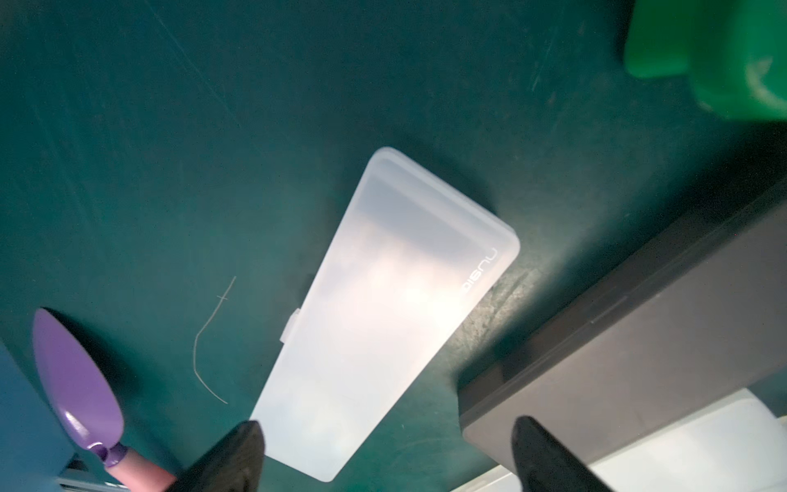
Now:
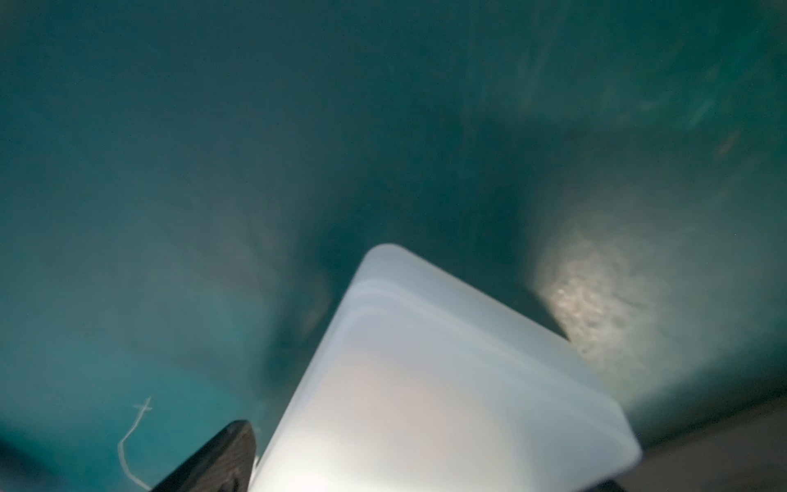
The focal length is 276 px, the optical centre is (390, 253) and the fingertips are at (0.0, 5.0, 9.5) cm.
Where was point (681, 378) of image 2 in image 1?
[570, 246]
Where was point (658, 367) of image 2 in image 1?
[555, 239]
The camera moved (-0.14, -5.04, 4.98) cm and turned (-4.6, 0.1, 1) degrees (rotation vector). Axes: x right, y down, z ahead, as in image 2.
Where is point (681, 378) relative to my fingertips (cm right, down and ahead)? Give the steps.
In image 1: (570, 246)
Lens distortion: small
With the camera's turn undone = (570, 246) rotated by (4.6, -0.1, -1) degrees = (570, 221)
Shift in y = 221 - 378 = -157 px
Pixels from centre = 221 - 253 = -32 px
Depth = (focal length * move down - pixels from centre * move ahead) / shift = (276 * (-5.04) - (-32) * 4.98) / (-157) = (-1391.04 - (-159.36)) / (-157) = -1231.68 / (-157) = 7.8 cm
Right of the camera ~ 8.3 cm
Down from the camera ~ 3.3 cm
From the fingertips = (right, down, depth) - fingertips = (8.3, 3.3, 7.8) - (0.0, 5.0, 9.5) = (8.3, -1.7, -1.7) cm
If I closed now, would that point be between the fingertips? no
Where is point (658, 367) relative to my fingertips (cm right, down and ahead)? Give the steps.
In image 1: (555, 239)
Lens distortion: small
With the camera's turn undone = (555, 239) rotated by (4.6, -0.1, -1) degrees = (555, 214)
Shift in y = 214 - 367 = -153 px
Pixels from centre = 214 - 253 = -39 px
Depth = (focal length * move down - pixels from centre * move ahead) / shift = (276 * (-5.04) - (-39) * 4.98) / (-153) = (-1391.04 - (-194.22)) / (-153) = -1196.82 / (-153) = 7.8 cm
Right of the camera ~ 7.7 cm
Down from the camera ~ 3.0 cm
From the fingertips = (right, down, depth) - fingertips = (7.7, 3.0, 7.8) - (0.0, 5.0, 9.5) = (7.7, -2.0, -1.7) cm
If I closed now, would that point be between the fingertips? no
